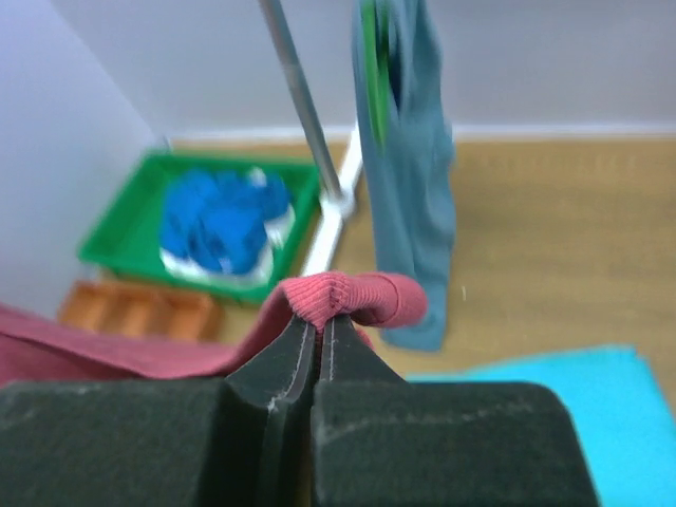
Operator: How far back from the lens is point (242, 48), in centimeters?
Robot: 67.0
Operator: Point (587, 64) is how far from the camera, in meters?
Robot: 0.571
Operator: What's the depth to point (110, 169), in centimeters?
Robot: 80.1
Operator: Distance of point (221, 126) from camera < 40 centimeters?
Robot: no
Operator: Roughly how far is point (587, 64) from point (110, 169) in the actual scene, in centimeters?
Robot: 83.1
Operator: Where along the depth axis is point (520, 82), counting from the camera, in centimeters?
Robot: 61.6
